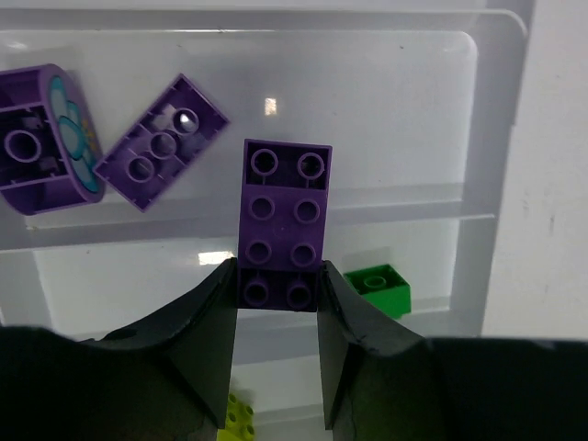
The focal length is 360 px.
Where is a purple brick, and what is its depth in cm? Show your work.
Pixel: (50, 149)
Edges: (39, 66), (54, 209)
Apparent size = sqrt((54 - 39)**2 + (209 - 66)**2) = 144 px
Actual size ~ 6.4 cm
Depth = focal length * actual size / apparent size = 360 * 6.4 / 144 = 16.0 cm
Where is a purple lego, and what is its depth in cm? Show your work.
Pixel: (182, 123)
Edges: (119, 191), (205, 97)
Apparent size = sqrt((205 - 119)**2 + (191 - 97)**2) = 127 px
Actual size ~ 6.3 cm
Depth = focal length * actual size / apparent size = 360 * 6.3 / 127 = 17.9 cm
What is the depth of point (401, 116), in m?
0.208
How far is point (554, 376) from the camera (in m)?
0.031
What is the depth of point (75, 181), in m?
0.153
